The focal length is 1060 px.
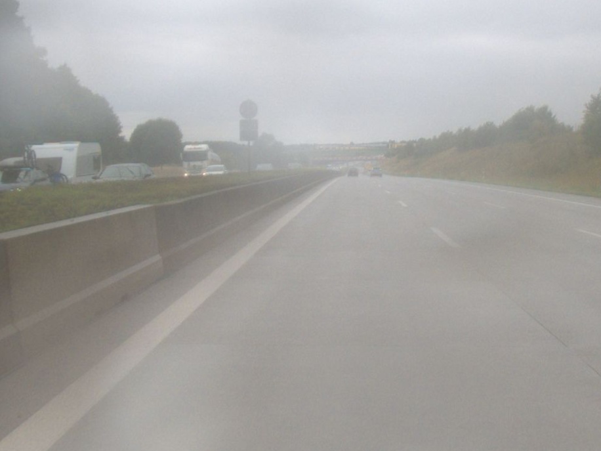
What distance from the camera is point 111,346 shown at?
8899 mm

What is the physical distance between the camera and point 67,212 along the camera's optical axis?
52.9 feet

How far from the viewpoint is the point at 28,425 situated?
6.35 m

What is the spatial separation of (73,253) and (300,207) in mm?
25506

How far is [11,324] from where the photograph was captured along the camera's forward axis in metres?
8.10

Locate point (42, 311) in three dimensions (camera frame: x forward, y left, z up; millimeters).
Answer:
(8805, 2072, -655)

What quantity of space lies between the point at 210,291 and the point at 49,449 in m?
6.86

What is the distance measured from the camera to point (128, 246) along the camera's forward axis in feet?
38.7

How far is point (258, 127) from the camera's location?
4357 centimetres

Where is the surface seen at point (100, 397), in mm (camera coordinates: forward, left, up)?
(7043, 1287, -1051)

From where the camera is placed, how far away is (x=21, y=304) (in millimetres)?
8170

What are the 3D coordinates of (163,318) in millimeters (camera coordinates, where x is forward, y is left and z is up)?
(10336, 1303, -839)

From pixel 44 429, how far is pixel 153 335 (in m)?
3.24

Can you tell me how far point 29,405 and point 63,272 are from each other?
2661mm

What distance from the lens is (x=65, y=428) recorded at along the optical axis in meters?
6.32

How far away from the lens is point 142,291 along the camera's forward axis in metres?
12.3
